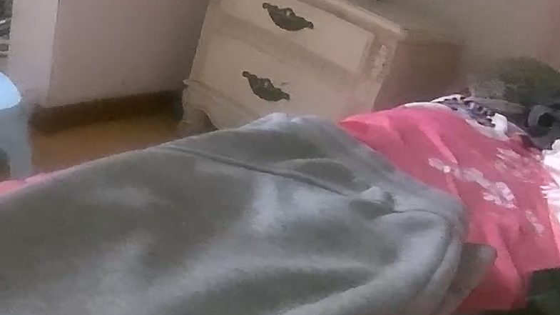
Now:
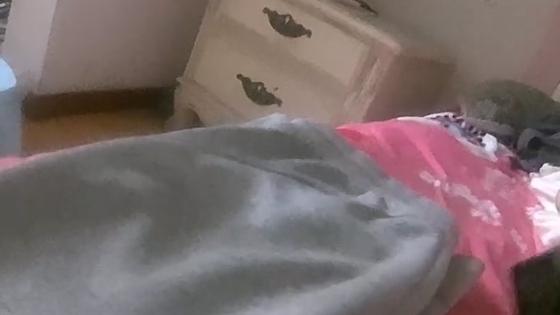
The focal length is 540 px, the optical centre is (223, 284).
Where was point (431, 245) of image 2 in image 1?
[439, 239]
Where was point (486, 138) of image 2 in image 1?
[496, 118]
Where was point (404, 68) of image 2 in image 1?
[411, 52]
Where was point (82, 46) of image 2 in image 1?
[86, 56]
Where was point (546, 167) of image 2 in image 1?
[558, 143]
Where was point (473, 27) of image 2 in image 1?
[476, 5]
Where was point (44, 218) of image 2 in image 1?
[44, 243]
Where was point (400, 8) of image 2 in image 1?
out of view
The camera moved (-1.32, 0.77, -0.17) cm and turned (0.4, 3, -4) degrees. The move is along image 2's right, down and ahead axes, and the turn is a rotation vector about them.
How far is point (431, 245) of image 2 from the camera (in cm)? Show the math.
In image 1: (439, 239)
Lens distortion: too large to triangulate
Depth by eye ≈ 37.0 cm
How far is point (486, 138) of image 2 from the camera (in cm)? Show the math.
In image 1: (496, 118)
Lens distortion: too large to triangulate
Depth by eye ≈ 84.5 cm
